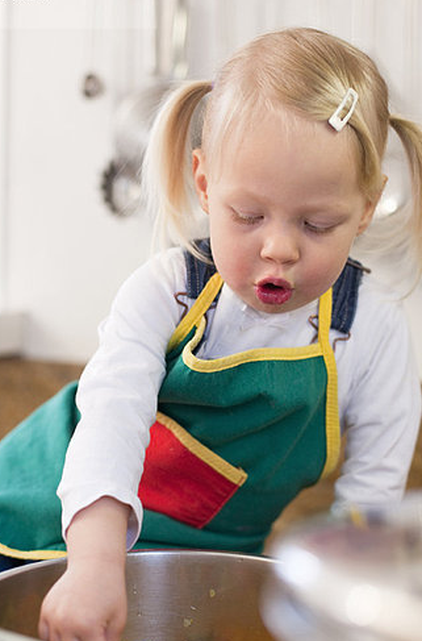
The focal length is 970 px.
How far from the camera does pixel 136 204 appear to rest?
1.33 m

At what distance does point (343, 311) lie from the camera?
2.77ft

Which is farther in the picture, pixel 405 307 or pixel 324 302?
pixel 405 307

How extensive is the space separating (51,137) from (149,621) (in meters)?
0.94

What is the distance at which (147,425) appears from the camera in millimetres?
687

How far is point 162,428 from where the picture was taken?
2.69ft

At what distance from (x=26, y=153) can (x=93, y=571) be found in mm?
1017

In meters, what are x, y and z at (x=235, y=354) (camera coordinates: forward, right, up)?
(0.79, 0.02, -0.03)

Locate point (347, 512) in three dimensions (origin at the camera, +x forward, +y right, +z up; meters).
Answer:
(0.34, 0.05, -0.07)

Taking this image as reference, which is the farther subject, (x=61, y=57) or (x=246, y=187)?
(x=61, y=57)

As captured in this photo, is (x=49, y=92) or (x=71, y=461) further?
(x=49, y=92)

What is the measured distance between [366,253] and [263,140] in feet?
0.98

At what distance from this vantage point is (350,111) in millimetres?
666

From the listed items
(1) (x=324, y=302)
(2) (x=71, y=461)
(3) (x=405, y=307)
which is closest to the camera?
(2) (x=71, y=461)

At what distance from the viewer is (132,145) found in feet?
4.34

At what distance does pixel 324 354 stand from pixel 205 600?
0.26 m

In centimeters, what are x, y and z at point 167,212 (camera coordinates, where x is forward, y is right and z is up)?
(84, -4, 9)

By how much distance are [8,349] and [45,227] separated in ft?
0.62

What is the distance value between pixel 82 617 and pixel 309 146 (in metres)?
0.33

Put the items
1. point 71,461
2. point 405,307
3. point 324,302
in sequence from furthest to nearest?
point 405,307
point 324,302
point 71,461

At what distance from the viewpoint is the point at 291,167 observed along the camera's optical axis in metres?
0.64

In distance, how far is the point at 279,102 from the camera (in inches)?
25.9

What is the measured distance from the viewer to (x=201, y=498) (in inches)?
32.8
